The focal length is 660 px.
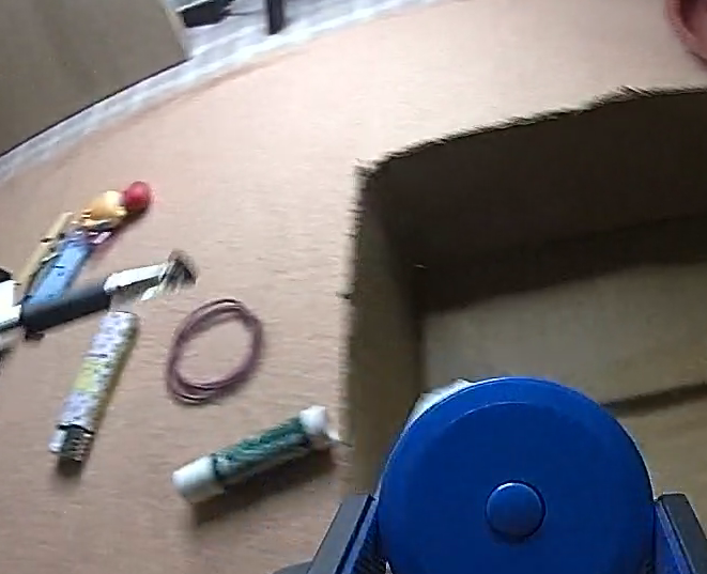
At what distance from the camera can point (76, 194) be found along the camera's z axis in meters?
0.457

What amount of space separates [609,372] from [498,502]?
0.443ft

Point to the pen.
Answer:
(72, 305)

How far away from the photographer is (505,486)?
4.20 inches

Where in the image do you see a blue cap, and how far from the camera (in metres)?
(516,508), 0.105 metres

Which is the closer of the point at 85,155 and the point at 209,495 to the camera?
the point at 209,495

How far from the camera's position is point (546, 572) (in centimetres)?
9.9

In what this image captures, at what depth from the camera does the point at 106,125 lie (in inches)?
20.05

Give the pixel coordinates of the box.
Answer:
(617, 326)

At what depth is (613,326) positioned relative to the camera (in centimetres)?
23.3

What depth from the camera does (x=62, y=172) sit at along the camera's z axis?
0.489 meters

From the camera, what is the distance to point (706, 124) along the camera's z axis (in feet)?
0.711

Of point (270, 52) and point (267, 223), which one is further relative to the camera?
point (270, 52)

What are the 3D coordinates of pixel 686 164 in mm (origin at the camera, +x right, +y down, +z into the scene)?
(127, -50, 230)

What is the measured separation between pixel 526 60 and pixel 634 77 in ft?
0.215

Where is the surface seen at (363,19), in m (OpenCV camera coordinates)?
(0.000, -0.195, 0.457)

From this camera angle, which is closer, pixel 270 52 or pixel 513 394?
pixel 513 394

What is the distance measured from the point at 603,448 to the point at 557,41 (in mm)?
318

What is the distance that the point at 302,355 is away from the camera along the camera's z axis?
0.950 feet

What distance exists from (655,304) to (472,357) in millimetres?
74

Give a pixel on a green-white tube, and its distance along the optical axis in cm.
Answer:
[259, 449], 25.2 cm
